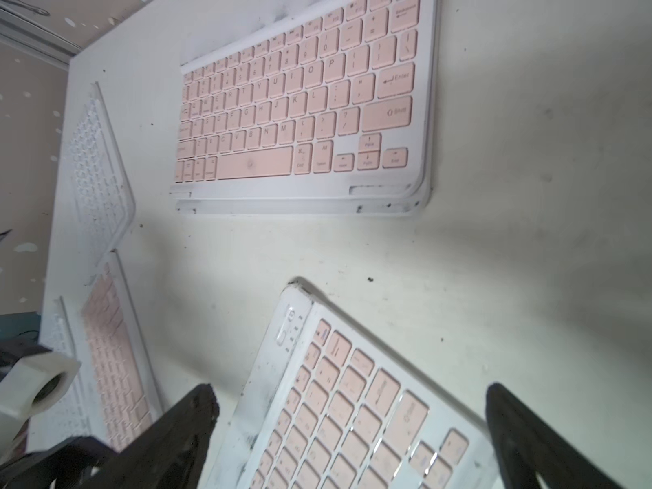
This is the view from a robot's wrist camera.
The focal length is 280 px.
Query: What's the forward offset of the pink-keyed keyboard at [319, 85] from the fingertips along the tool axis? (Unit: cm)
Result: ~14.5 centimetres
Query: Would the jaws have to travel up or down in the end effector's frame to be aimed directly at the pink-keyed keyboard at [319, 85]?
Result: up
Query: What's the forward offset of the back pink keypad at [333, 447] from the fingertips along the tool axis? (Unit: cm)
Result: ~3.8 centimetres
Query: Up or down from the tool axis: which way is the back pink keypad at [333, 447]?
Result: down
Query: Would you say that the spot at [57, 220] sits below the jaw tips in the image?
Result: no
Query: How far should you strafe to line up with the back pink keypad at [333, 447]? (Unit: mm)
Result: left: 11 millimetres
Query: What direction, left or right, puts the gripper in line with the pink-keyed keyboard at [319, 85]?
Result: left
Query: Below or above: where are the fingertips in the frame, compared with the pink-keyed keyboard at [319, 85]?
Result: below
